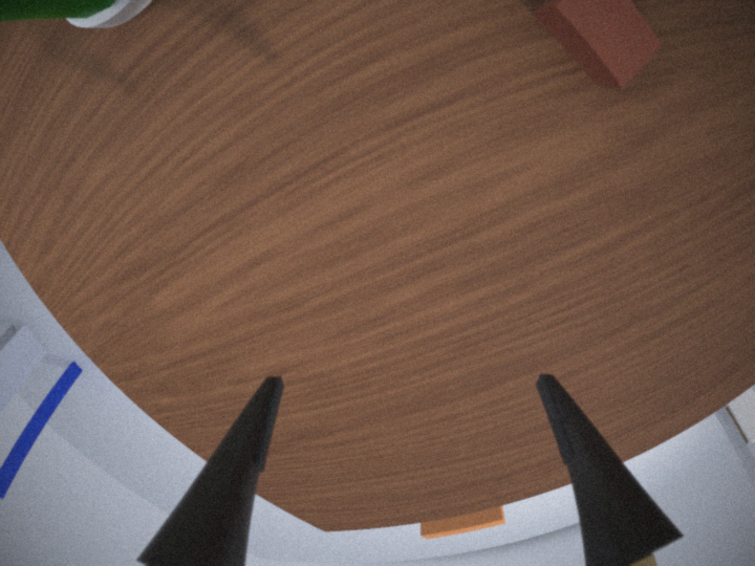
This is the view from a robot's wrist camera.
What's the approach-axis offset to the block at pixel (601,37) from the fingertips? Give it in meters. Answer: Estimated 0.082m.
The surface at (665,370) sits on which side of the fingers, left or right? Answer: Going by the photo, right.
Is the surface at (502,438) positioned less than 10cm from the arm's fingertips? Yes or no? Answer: no
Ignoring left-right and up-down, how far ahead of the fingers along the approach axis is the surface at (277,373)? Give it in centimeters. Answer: 10.9cm ahead.
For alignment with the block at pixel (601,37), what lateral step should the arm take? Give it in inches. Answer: 3.5in to the right.
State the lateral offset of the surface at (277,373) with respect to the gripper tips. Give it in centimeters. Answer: Probably 9.2cm to the left.
